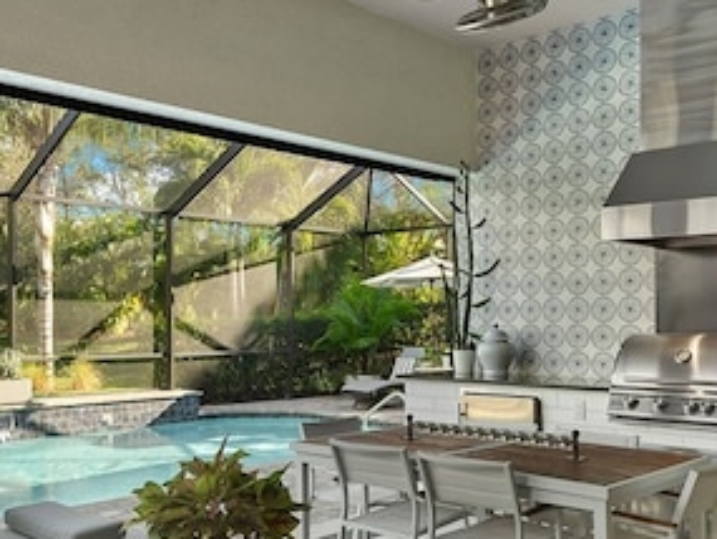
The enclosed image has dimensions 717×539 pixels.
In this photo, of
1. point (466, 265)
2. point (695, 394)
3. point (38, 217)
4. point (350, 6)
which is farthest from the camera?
point (38, 217)

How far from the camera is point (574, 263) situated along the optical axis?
18.9 feet

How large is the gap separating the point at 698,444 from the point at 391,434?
67.7 inches

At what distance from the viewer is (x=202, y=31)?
4.50m

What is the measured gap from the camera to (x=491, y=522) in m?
3.44

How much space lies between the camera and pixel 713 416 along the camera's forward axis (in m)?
4.34

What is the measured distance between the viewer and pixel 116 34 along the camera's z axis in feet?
13.5

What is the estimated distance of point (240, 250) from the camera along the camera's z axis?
1057cm

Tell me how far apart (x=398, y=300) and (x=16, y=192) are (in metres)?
4.63

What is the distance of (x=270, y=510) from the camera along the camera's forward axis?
2388mm

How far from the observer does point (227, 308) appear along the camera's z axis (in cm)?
1051

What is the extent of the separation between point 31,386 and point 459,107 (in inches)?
226

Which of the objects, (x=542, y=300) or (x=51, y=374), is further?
(x=51, y=374)

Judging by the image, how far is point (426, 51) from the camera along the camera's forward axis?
6.02 meters

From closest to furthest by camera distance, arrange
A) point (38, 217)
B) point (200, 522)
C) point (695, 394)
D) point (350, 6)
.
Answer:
point (200, 522), point (695, 394), point (350, 6), point (38, 217)

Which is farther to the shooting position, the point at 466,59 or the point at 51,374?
the point at 51,374

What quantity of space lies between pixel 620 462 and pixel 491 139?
345cm

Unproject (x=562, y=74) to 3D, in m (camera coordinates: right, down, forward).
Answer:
(1.43, -1.35, 5.90)

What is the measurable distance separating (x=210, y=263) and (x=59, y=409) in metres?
2.60

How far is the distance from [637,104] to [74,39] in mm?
3525

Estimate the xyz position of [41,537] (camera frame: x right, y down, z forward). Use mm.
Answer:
(-1264, 1071, 3135)

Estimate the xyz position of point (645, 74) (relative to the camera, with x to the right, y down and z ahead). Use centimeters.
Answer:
(175, -117, 513)

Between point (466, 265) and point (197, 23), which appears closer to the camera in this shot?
point (197, 23)
